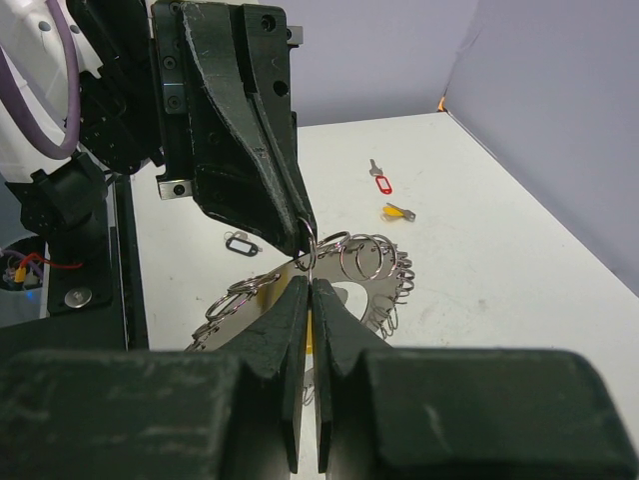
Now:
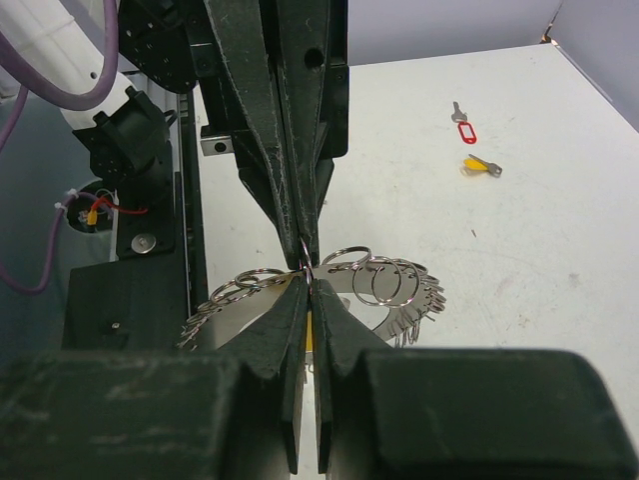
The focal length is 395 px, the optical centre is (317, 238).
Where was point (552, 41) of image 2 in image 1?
[447, 110]
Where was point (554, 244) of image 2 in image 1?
[464, 276]
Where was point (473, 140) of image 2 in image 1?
[389, 191]
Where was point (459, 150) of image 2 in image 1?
[378, 200]
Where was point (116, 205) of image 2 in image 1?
[47, 260]
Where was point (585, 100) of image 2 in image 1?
[477, 157]
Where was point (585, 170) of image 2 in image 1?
[483, 213]
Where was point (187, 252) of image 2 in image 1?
[124, 304]
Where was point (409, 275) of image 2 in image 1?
moved
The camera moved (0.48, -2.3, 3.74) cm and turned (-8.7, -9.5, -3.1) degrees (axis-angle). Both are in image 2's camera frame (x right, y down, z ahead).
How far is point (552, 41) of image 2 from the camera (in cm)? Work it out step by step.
Same point in image 1: (447, 110)
Lens distortion: small
With the camera's turn undone = (447, 110) rotated by (8.7, 9.5, 3.1) degrees = (546, 37)
Parallax in x = 546 - 552 = -6 px, too small to triangulate
Depth by eye ≈ 78.2 cm
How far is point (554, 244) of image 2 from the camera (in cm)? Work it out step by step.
Same point in image 1: (464, 276)
Lens distortion: small
With the camera's turn undone = (464, 276) rotated by (8.7, 9.5, 3.1) degrees = (542, 227)
Parallax in y = 227 - 244 = -17 px
Pixels from centre = 227 - 238 = -11 px
Depth = (focal length * move down - pixels from centre * move ahead) / parallax = (395 * (-2.3) - (-11) * 3.74) / (-17) = (-908.5 - (-41.14)) / (-17) = -867.36 / (-17) = 51.0 cm
